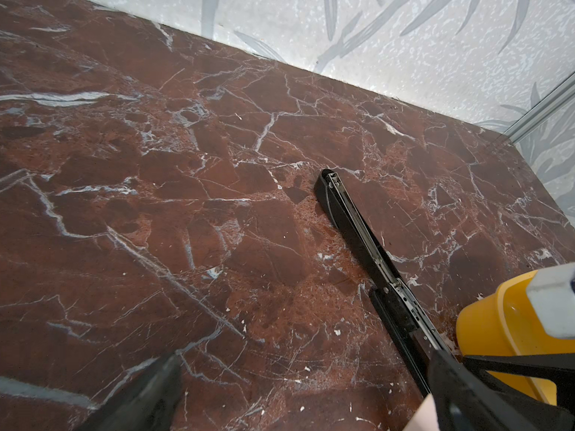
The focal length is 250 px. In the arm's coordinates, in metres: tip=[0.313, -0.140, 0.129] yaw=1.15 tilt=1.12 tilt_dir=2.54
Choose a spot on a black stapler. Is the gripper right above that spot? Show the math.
Black stapler: pixel (357, 235)
Spot straight below the gripper: (243, 390)
Error right in the image ≈ 0.098 m
Error up in the image ≈ 0.131 m
Image right, in the arm's axes = (cos(yaw), sin(yaw)) = (cos(1.15), sin(1.15)) = (0.408, 0.913)
Image up, in the arm's axes = (-sin(yaw), cos(yaw)) = (-0.913, 0.408)
Move = error right × image right + error up × image up = 0.098 × (0.408, 0.913) + 0.131 × (-0.913, 0.408) = (-0.080, 0.143) m
Goal = tip + move = (0.313, -0.140) + (-0.080, 0.143) = (0.233, 0.003) m
Distance to move = √((-0.080)² + 0.143²) = 0.164 m
Lined up (within 0.02 m)? 0.164 ≥ 0.02, so no
